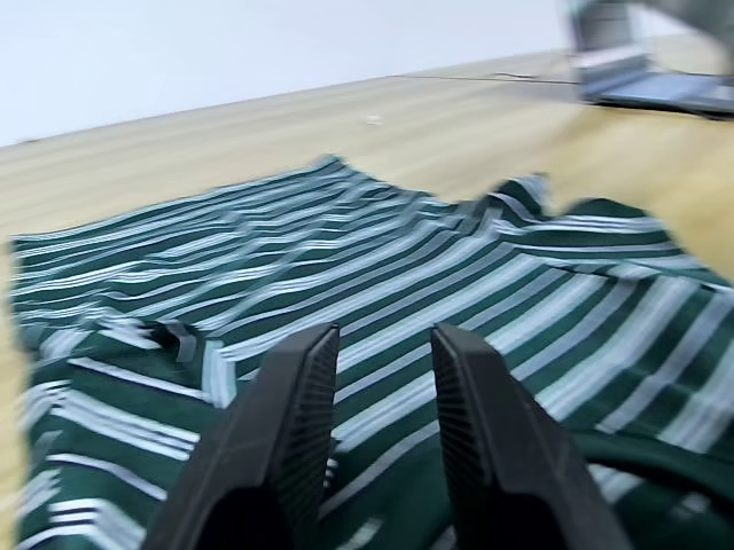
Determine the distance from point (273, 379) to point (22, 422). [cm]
Approximately 15.0 centimetres.
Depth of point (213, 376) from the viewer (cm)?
Approximately 15.6 centimetres.
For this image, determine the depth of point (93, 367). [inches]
Approximately 6.2 inches.
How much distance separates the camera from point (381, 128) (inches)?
Approximately 18.1 inches.
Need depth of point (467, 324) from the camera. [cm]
Approximately 17.1 centimetres.
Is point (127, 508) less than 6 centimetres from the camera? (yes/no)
No.
